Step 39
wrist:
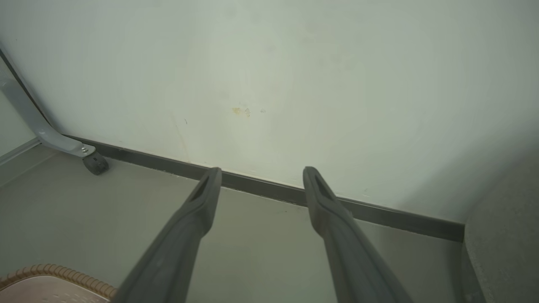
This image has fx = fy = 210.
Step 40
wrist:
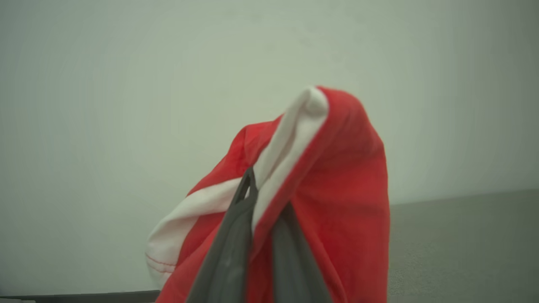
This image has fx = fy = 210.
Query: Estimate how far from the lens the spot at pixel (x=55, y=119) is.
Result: 494 millimeters
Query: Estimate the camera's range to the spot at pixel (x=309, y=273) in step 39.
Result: 344 millimeters
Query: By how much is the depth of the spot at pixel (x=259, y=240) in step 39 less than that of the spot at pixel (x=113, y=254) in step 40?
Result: 233 millimeters
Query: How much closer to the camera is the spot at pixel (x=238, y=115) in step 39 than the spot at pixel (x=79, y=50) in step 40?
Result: 84 millimeters
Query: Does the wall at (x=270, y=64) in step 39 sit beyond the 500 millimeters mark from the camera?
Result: No
